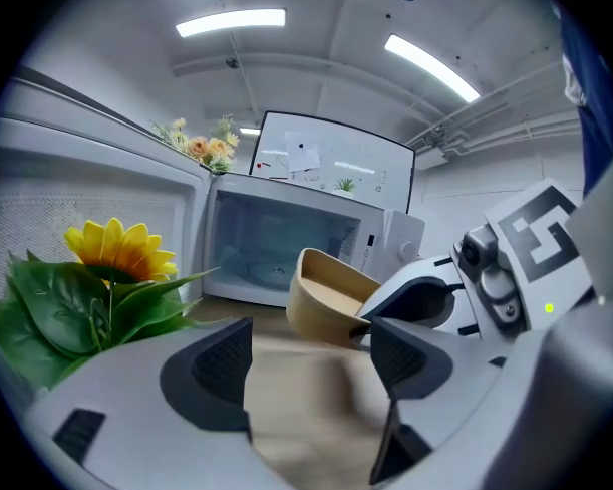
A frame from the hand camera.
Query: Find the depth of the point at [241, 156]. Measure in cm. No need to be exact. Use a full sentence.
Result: Measured from the camera, the point at [241, 156] is 342 centimeters away.
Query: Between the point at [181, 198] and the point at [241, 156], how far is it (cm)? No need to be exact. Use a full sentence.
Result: The point at [241, 156] and the point at [181, 198] sit about 421 centimeters from each other.
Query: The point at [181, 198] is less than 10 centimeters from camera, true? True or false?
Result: False
